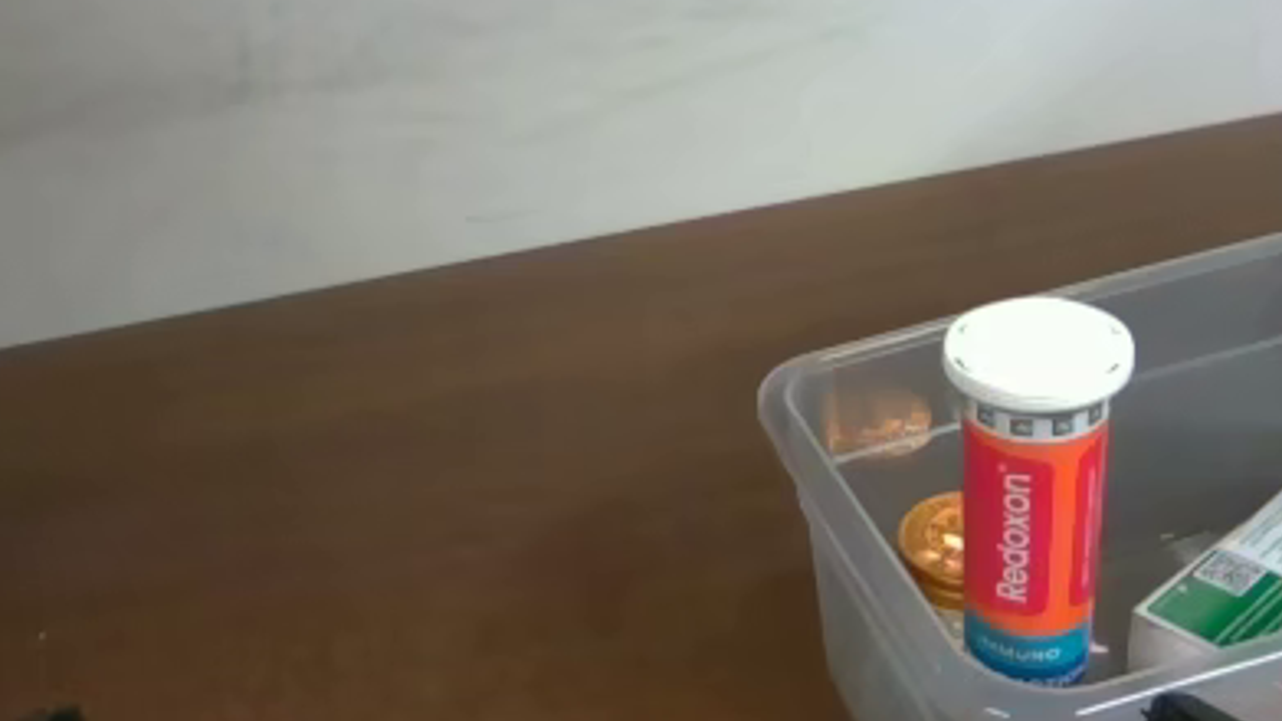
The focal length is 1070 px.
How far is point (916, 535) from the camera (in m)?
0.296
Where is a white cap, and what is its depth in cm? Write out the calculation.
Location: (1034, 349)
Endpoints: (945, 353), (1132, 353)
Apparent span = 1132 − 945 = 187 px
True span ≈ 3.4 cm
Distance from the camera = focal length × true span / apparent span = 1070 × 3.4 / 187 = 19.5 cm
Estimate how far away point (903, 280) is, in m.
0.531
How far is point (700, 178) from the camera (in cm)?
62.6
